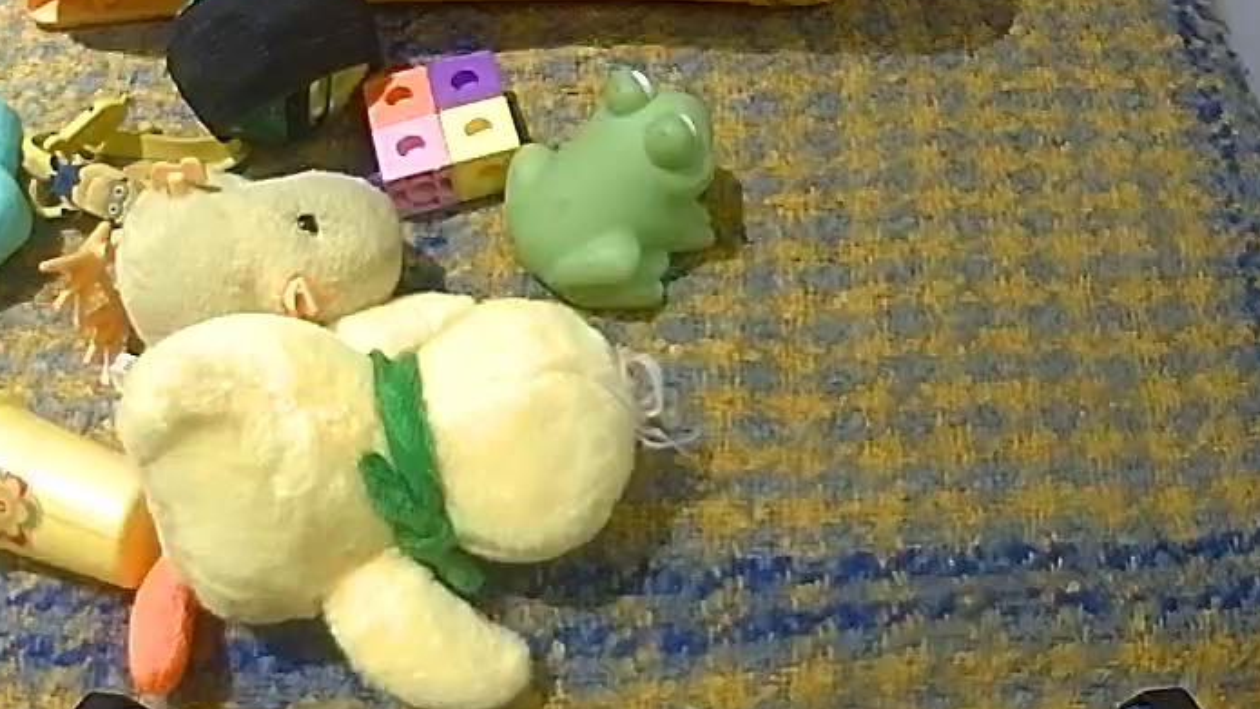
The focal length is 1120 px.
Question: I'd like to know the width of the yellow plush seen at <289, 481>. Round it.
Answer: 10 centimeters

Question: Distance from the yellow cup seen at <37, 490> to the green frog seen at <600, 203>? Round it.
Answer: 16 centimeters

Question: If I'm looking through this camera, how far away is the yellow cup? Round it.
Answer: 24 centimeters

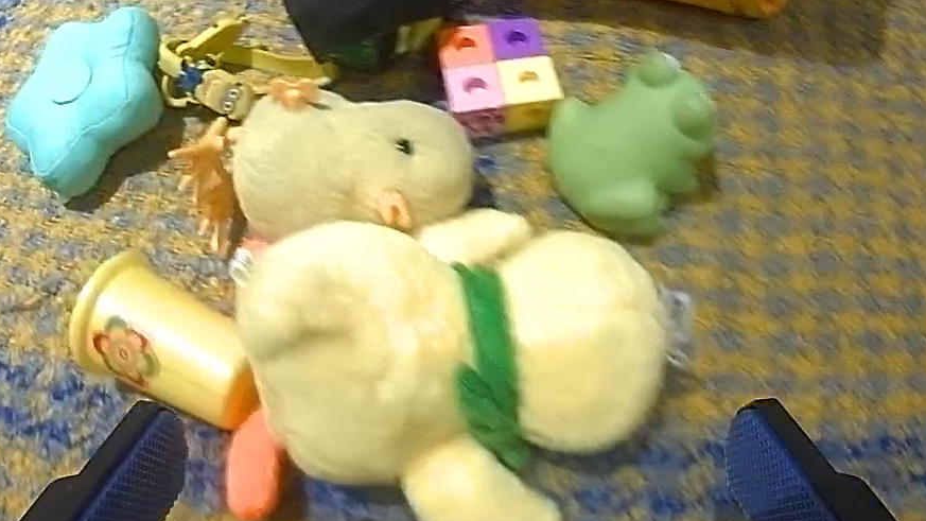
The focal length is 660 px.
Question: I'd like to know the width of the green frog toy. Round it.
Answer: 6 centimeters

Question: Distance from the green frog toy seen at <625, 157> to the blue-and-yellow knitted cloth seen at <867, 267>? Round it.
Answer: 11 centimeters

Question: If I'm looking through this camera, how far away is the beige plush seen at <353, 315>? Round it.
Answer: 15 centimeters

